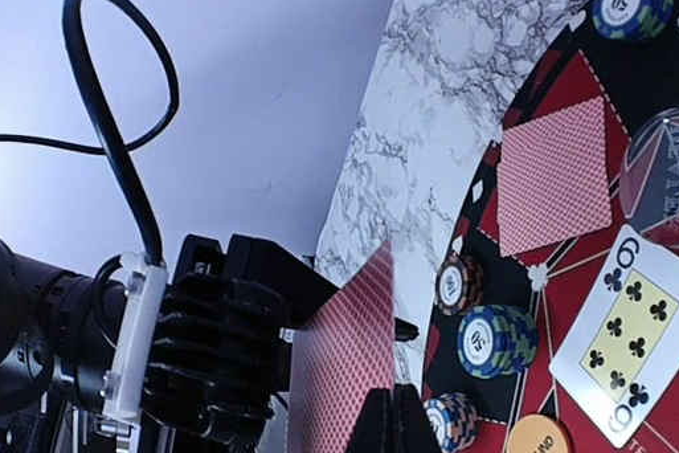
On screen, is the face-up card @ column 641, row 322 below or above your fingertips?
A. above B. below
A
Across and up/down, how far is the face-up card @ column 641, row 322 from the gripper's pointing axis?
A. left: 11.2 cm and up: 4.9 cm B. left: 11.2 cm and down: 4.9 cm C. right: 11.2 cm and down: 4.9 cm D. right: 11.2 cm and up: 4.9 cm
C
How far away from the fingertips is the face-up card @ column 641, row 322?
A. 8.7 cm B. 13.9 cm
B
